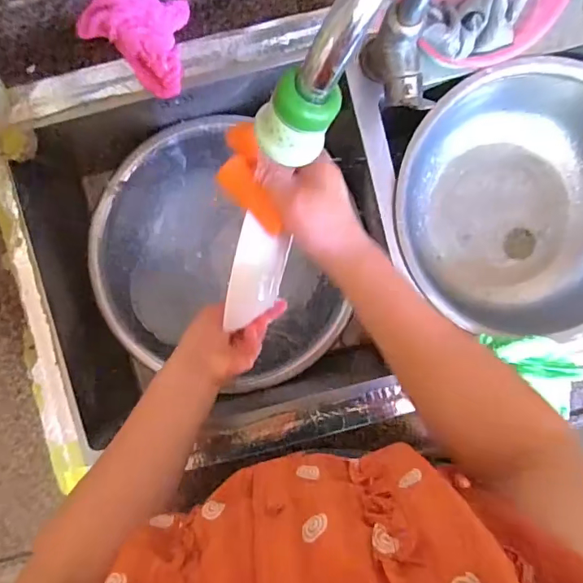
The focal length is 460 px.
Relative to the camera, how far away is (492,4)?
48.5 cm

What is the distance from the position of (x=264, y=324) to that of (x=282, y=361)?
0.192 m

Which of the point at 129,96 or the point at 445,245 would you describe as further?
the point at 445,245

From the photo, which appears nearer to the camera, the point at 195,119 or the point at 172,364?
the point at 172,364

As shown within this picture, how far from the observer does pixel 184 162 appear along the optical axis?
2.107 ft

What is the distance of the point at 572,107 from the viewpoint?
1.996 ft

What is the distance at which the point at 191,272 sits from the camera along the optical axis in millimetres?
660

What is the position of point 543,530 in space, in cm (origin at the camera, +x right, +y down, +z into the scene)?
(17.2, 16.4, 31.7)

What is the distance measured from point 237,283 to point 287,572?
0.237 metres

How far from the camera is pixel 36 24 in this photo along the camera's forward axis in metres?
0.487

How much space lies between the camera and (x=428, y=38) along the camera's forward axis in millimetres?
490

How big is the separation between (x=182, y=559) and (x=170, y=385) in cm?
21.1

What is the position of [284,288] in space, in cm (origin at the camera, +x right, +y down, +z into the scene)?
(-1.2, -0.5, 65.9)

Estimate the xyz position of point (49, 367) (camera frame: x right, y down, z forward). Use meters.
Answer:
(-0.293, 0.092, 0.538)

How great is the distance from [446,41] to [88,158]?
0.536m

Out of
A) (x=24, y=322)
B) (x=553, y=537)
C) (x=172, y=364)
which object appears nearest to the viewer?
(x=553, y=537)

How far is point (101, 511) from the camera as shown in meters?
0.365

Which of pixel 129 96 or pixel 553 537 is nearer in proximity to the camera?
pixel 553 537

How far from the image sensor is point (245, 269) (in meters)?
0.409

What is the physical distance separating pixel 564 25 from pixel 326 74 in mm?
464

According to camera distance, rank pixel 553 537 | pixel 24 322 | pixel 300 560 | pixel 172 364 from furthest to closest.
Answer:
pixel 24 322
pixel 172 364
pixel 553 537
pixel 300 560

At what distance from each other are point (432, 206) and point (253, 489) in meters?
0.484

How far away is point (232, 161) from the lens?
0.398 m
